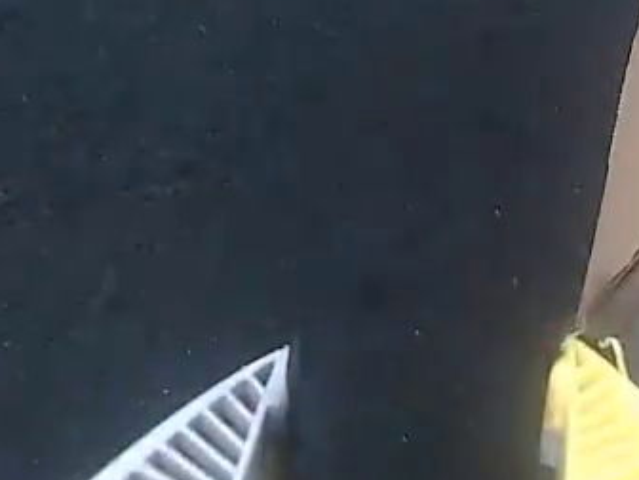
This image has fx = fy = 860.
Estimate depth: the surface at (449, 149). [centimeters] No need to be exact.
I'd estimate 23 centimeters.
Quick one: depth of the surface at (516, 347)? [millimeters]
Roughly 199 millimeters from the viewpoint.
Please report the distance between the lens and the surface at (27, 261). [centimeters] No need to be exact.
Roughly 20 centimeters from the viewpoint.
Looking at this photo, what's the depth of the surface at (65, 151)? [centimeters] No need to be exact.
Approximately 21 centimeters.
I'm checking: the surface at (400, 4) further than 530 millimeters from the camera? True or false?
false
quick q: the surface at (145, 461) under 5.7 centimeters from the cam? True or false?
false
